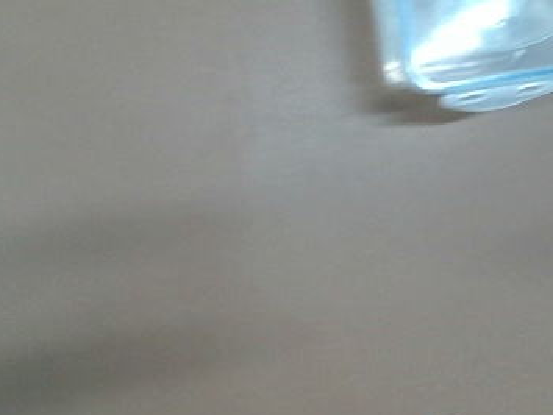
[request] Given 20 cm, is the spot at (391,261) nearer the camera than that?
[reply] no
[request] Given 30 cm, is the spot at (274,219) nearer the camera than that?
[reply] no
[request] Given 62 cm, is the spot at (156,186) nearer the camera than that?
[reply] yes
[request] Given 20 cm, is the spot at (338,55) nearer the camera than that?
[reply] no
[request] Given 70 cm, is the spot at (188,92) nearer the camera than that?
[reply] yes
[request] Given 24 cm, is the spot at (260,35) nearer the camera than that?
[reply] no
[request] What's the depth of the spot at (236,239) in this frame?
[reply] 44.9 cm
